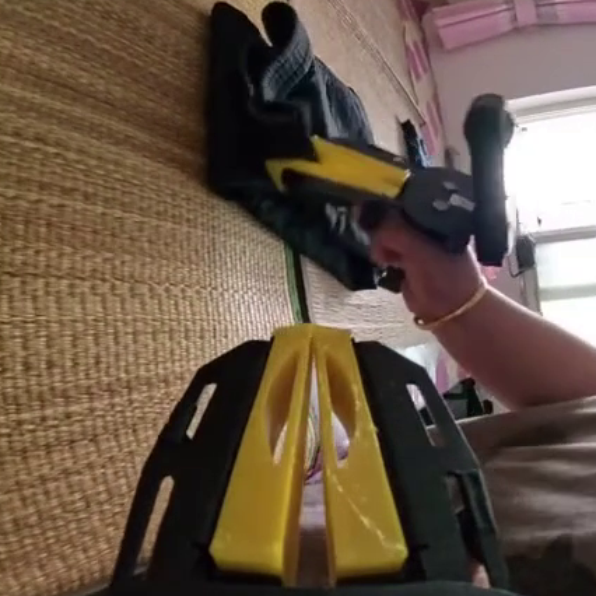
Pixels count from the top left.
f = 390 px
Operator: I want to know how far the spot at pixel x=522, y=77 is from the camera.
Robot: 2472 mm
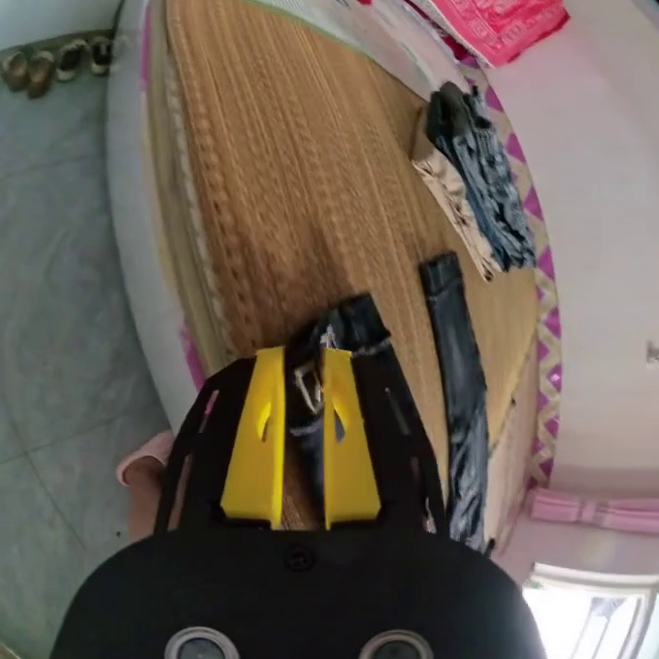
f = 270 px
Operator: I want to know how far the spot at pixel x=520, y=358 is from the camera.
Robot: 1445 mm
